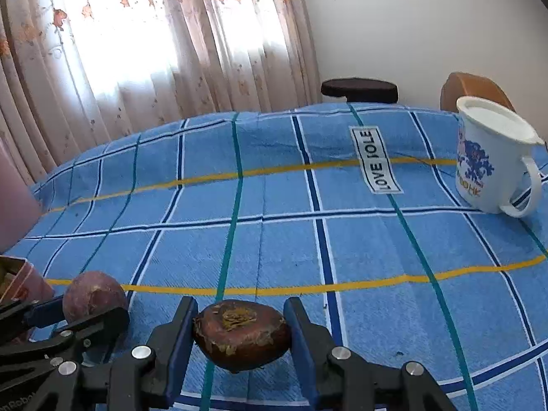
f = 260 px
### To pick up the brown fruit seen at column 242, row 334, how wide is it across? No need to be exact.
about 4cm

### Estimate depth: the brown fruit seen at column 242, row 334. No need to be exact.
about 10cm

